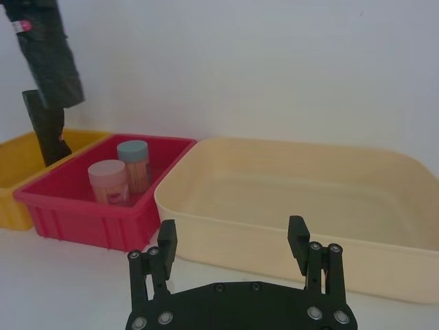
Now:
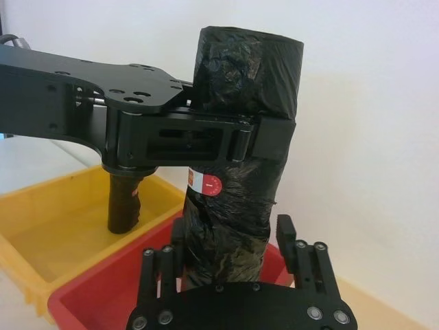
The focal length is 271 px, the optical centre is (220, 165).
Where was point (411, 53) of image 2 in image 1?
out of view
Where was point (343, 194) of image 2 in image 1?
[207, 74]
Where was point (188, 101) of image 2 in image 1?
out of view
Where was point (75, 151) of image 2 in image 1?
out of view
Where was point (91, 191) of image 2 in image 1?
[23, 157]
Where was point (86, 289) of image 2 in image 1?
[41, 188]
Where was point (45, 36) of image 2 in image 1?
out of view
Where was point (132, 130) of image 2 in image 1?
out of view
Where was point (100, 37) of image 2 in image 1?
out of view
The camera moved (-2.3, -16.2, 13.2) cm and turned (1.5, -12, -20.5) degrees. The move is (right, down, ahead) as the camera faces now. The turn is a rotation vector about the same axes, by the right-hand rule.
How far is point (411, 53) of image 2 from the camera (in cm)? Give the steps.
Match in image 1: out of view, so can't triangulate
Estimated depth ≈ 24.9 cm
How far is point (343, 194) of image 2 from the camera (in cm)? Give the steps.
Match in image 1: (207, 74)
Lens distortion: small
With the camera's turn undone = (207, 74) rotated by (-1.5, 12, 20.5) degrees = (295, 91)
Disparity in y = 91 - 194 = -103 px
Pixels from centre = 91 - 165 = -74 px
Depth = (focal length · move down - pixels from centre · move ahead) / disparity = (271 · (-16.2) - (-74) · 13.2) / (-103) = (-4390.2 - (-976.8)) / (-103) = -3413.4 / (-103) = 33.1 cm
